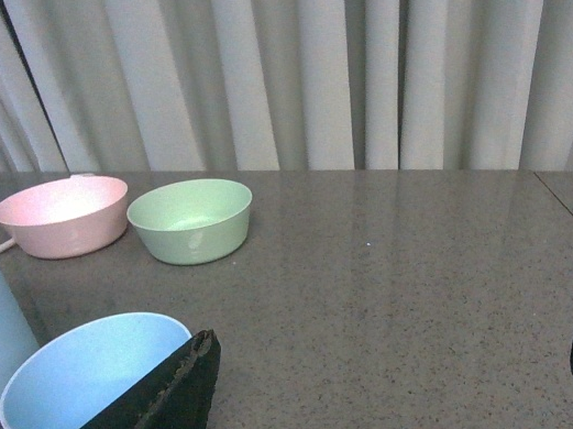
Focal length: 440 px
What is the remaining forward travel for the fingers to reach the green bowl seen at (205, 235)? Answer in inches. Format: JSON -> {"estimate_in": 10.7}
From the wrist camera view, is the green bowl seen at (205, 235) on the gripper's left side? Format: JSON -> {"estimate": true}
